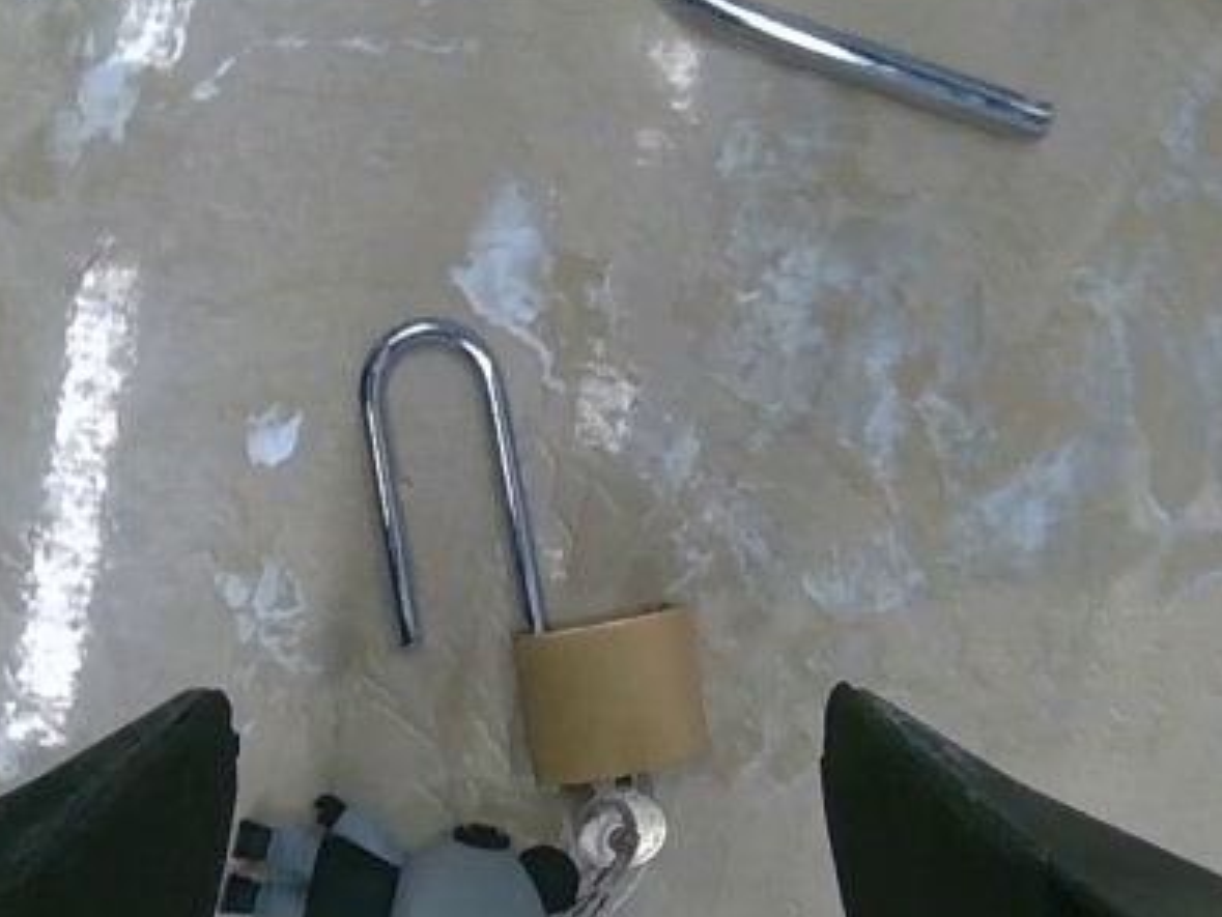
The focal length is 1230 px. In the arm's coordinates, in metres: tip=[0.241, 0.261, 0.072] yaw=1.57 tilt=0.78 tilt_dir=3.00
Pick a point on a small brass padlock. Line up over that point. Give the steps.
Small brass padlock: pixel (607, 700)
Spot straight below the gripper: (484, 635)
Gap right in the picture ≈ 0.019 m
Gap up in the picture ≈ -0.009 m
Picture right, in the arm's axes = (cos(yaw), sin(yaw)) = (cos(1.57), sin(1.57)) = (0.001, 1.000)
Picture up, in the arm's axes = (-sin(yaw), cos(yaw)) = (-1.000, 0.001)
Move = gap right × picture right + gap up × picture up = 0.019 × (0.001, 1.000) + (-0.009) × (-1.000, 0.001) = (0.009, 0.019) m
Target = tip + move = (0.241, 0.261) + (0.009, 0.019) = (0.250, 0.280) m
Length of the move = √(0.009² + 0.019²) = 0.021 m
Lined up before moving (within 0.02 m)? 0.021 ≥ 0.02, so no
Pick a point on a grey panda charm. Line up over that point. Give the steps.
Grey panda charm: pixel (436, 909)
Spot straight below the gripper: (484, 635)
Gap right in the picture ≈ -0.009 m
Gap up in the picture ≈ -0.041 m
Picture right, in the arm's axes = (cos(yaw), sin(yaw)) = (cos(1.57), sin(1.57)) = (0.001, 1.000)
Picture up, in the arm's axes = (-sin(yaw), cos(yaw)) = (-1.000, 0.001)
Move = gap right × picture right + gap up × picture up = -0.009 × (0.001, 1.000) + (-0.041) × (-1.000, 0.001) = (0.041, -0.009) m
Target = tip + move = (0.241, 0.261) + (0.041, -0.009) = (0.282, 0.252) m
Length of the move = √(0.041² + (-0.009)²) = 0.042 m
Lined up before moving (within 0.02 m)? 0.042 ≥ 0.02, so no
